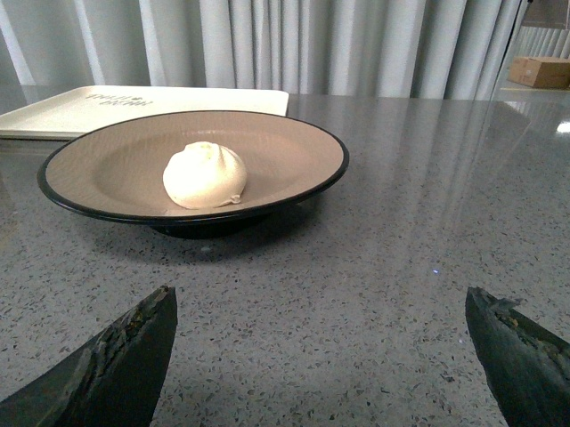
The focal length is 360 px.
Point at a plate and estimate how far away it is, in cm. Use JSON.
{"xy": [103, 175], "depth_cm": 26.2}
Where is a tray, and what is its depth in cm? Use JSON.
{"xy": [85, 108], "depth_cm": 58.2}
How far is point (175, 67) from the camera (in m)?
0.686
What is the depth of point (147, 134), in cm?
32.3
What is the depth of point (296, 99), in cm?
66.0
